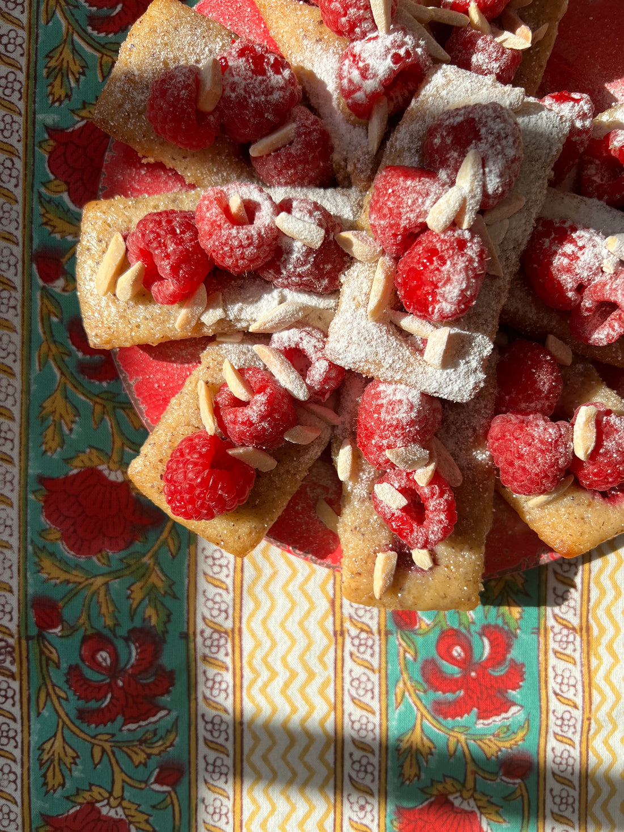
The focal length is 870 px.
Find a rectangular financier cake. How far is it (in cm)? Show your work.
Pixel: (484, 315)
Opposite edges: (402, 383), (504, 88)
Apparent span = √((504 - 402)² + (383 - 88)²) = 312 px
Actual span ≈ 7.8 cm
Distance from the camera = focal length × actual span / apparent span = 870 × 7.8 / 312 = 21.8 cm
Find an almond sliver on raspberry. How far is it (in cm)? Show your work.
Pixel: (585, 431)
Opposite edges: (581, 459), (588, 404)
Apparent span = √((588 - 581)² + (459 - 404)²) = 55 px
Actual span ≈ 1.4 cm
Distance from the camera = focal length × actual span / apparent span = 870 × 1.4 / 55 = 22.1 cm
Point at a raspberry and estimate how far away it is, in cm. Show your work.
Pixel: (480, 138)
Opposite edges: (433, 123), (519, 170)
Apparent span = √((519 - 433)² + (170 - 123)²) = 98 px
Actual span ≈ 2.3 cm
Distance from the camera = focal length × actual span / apparent span = 870 × 2.3 / 98 = 20.4 cm
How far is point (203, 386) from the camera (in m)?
0.230
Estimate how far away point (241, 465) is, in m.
0.227
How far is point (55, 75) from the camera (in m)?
0.267
